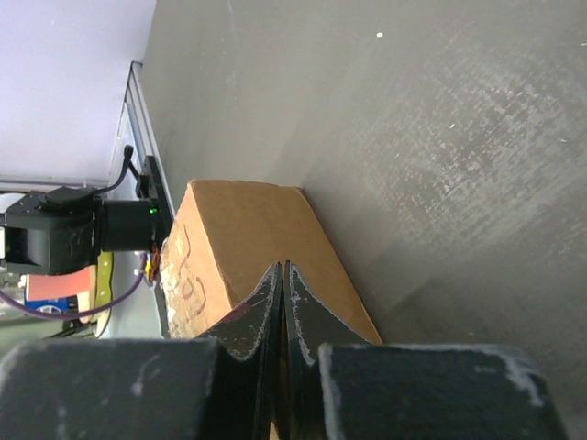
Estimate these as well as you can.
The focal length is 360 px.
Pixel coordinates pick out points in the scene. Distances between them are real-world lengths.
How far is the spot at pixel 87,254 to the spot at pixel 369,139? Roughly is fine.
34 centimeters.
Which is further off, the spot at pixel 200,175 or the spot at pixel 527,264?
The spot at pixel 200,175.
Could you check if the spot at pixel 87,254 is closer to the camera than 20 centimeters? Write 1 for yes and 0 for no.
0
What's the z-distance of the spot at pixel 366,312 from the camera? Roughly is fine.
18 centimeters.
